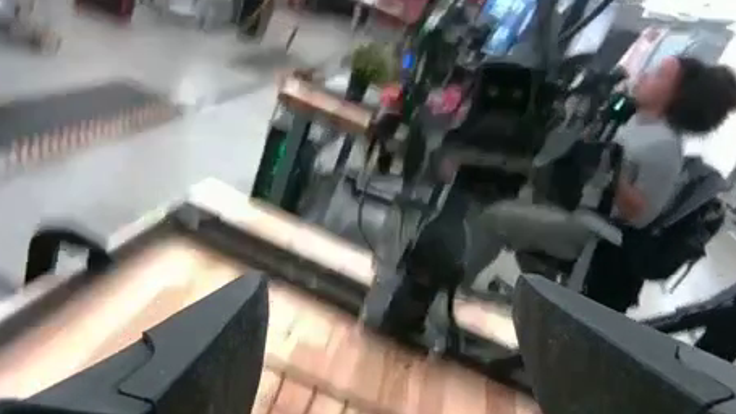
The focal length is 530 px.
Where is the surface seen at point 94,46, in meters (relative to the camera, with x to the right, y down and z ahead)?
(-2.100, -1.236, 3.941)

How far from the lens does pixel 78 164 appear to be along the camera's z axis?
2.429 meters

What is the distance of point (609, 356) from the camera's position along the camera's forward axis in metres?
0.075

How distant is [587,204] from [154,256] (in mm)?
547

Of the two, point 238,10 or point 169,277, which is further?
point 238,10

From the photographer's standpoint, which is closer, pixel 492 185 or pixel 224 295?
pixel 224 295

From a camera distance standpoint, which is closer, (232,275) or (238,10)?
(232,275)

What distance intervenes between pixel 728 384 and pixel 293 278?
70.4 cm

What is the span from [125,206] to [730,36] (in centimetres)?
455.2

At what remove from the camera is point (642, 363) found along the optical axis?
0.069 m

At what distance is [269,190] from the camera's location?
2281 millimetres

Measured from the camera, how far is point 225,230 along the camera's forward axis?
78.7 centimetres

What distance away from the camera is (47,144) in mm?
2474

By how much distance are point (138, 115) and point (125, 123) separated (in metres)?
0.190

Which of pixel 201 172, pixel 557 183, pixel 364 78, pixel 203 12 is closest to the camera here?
pixel 557 183

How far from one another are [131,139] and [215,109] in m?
0.917

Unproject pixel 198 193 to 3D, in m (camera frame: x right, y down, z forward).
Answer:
(-0.281, -0.023, 0.859)

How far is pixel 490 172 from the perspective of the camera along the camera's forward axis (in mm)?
448

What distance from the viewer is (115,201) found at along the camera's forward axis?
2.266m

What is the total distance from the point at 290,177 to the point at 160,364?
207.5cm

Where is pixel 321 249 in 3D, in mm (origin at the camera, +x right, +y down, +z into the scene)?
(-76, 69, 839)

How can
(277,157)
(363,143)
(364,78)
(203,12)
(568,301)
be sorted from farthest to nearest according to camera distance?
(203,12), (277,157), (364,78), (363,143), (568,301)

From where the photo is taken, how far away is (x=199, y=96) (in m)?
3.792
